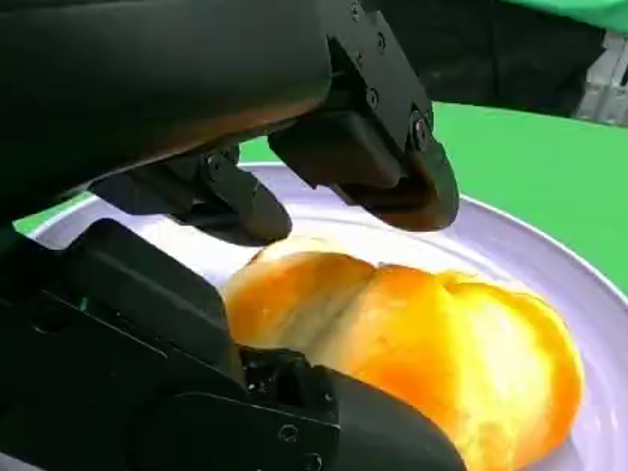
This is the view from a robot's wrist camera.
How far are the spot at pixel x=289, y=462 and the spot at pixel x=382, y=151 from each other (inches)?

about 2.8 in

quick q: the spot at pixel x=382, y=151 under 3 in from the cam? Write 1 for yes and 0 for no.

0

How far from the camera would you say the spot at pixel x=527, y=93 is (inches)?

about 35.9 in

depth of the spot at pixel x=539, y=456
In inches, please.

about 5.7 in

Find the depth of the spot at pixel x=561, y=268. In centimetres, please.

about 21.6 cm

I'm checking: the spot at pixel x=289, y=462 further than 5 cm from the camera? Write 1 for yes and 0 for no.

1

